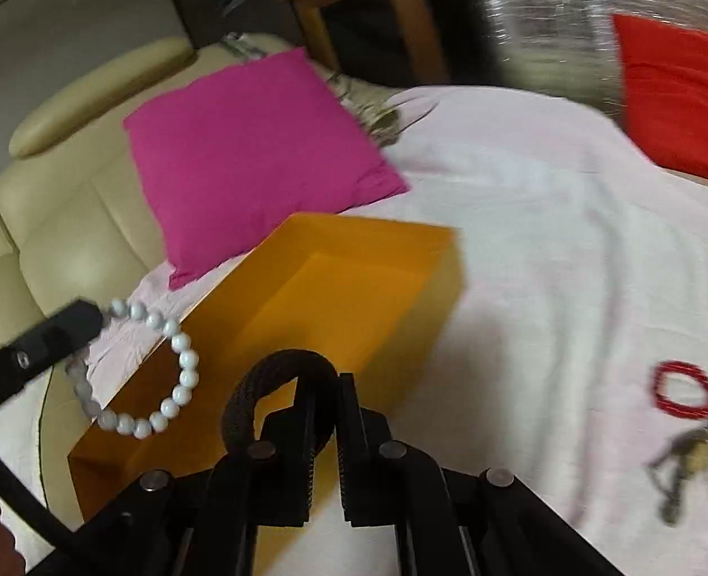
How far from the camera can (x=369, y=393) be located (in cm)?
20.2

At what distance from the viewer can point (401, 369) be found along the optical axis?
0.229m

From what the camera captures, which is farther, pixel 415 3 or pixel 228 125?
pixel 415 3

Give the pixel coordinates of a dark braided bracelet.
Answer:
(284, 365)

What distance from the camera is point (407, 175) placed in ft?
1.818

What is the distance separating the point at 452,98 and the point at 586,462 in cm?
60.8

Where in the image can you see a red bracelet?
[685, 390]

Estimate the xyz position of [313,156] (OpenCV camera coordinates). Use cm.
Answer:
(-5.5, -19.0, 47.3)

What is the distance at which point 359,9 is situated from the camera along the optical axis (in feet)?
2.328

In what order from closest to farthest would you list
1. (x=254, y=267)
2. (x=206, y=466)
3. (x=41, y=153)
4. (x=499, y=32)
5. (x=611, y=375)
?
(x=611, y=375), (x=206, y=466), (x=254, y=267), (x=41, y=153), (x=499, y=32)

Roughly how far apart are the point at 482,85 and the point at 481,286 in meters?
0.843

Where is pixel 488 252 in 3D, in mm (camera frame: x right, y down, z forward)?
(139, -36, 337)

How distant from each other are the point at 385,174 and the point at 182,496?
0.499 metres

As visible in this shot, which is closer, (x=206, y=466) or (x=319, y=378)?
(x=319, y=378)

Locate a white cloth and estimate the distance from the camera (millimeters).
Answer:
[541,232], 341 millimeters

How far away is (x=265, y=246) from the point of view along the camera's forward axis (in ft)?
1.163

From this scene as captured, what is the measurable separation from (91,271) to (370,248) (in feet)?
1.583

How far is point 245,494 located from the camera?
0.201 feet

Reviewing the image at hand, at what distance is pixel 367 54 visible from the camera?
0.818 m

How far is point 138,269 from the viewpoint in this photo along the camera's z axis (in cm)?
50.4

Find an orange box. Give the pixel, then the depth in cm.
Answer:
(372, 266), 36.1 cm
